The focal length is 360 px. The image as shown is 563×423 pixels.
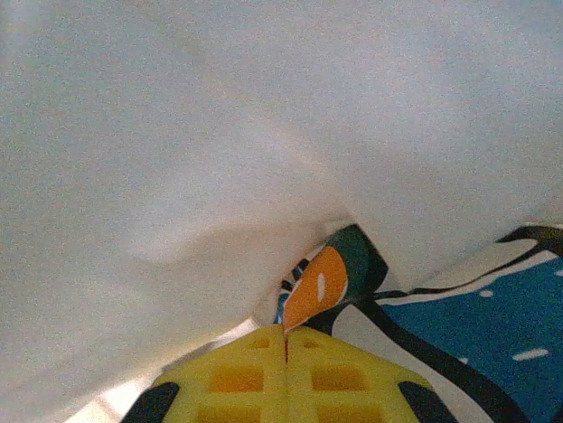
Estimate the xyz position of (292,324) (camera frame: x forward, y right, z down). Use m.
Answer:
(0.087, 0.003, 0.028)

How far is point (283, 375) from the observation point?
0.216 feet

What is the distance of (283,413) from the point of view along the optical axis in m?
0.06

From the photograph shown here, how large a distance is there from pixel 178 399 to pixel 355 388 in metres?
0.03

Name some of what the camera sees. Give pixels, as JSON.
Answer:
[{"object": "shirt", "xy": [218, 155]}, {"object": "printed graphic", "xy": [498, 318]}]

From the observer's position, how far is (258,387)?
7.0 cm

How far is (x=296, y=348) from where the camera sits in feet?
0.25

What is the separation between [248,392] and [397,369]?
2.9 cm

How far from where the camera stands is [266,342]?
3.19 inches

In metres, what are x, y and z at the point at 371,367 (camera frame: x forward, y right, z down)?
(0.069, 0.018, 0.030)

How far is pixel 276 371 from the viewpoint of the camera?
0.07 metres

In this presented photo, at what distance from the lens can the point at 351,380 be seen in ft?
0.23

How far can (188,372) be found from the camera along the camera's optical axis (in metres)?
0.07
